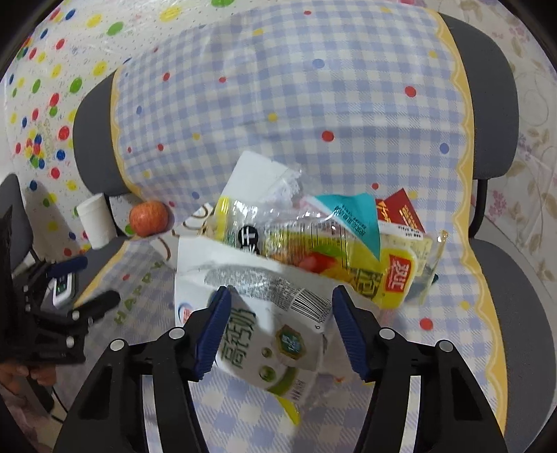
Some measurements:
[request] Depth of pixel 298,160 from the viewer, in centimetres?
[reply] Around 27.8 cm.
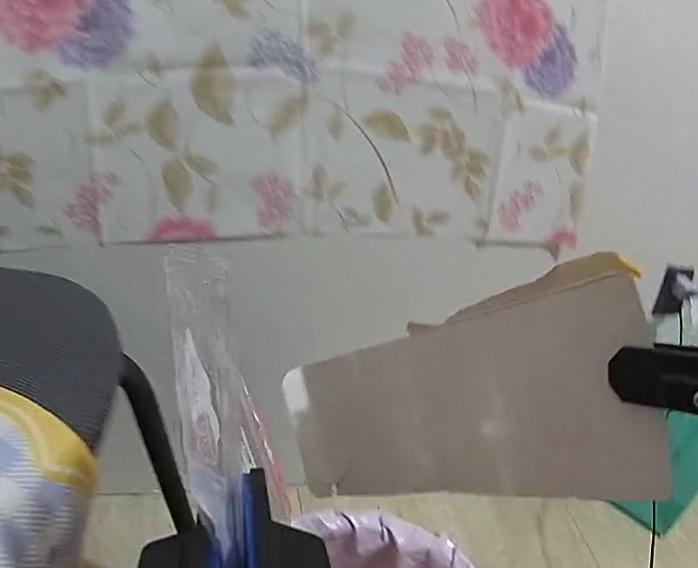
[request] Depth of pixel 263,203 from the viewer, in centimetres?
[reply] Around 56.9 cm.
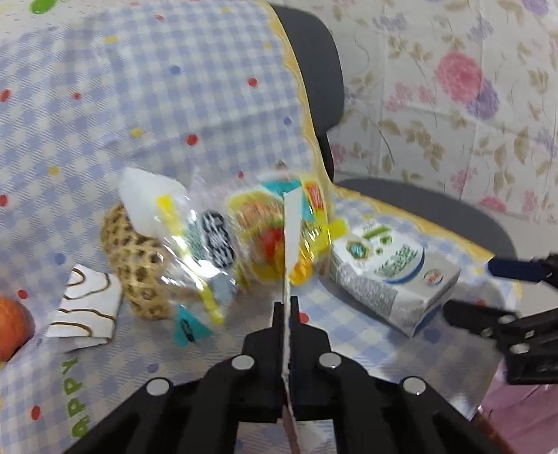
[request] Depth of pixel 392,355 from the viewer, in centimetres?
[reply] Around 16.4 cm.
